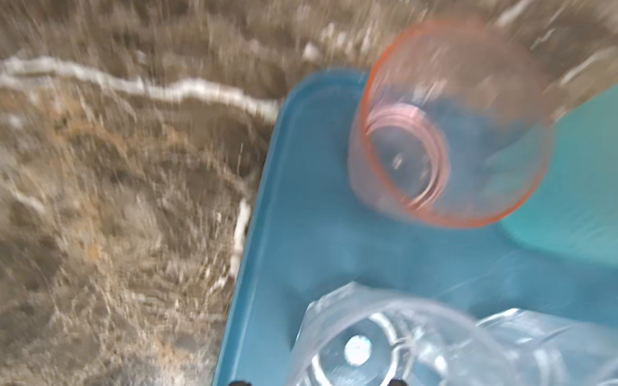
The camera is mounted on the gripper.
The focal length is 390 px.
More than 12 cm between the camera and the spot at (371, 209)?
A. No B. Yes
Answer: B. Yes
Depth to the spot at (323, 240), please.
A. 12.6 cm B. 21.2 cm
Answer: B. 21.2 cm
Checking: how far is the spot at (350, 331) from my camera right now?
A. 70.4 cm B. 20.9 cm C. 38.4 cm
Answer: B. 20.9 cm
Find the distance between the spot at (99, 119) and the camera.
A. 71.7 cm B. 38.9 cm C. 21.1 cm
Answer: C. 21.1 cm
